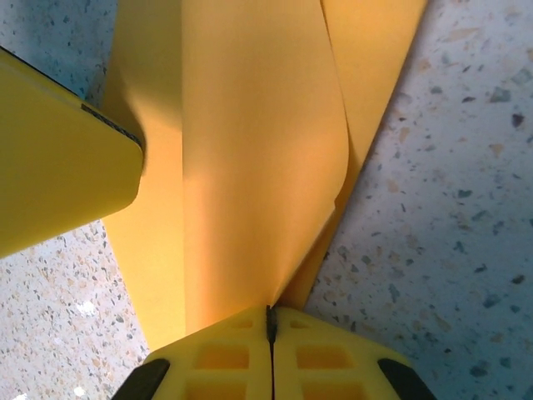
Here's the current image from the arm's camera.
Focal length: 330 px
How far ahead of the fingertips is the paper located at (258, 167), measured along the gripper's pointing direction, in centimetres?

1.2 centimetres

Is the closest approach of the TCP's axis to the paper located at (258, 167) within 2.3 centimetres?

no

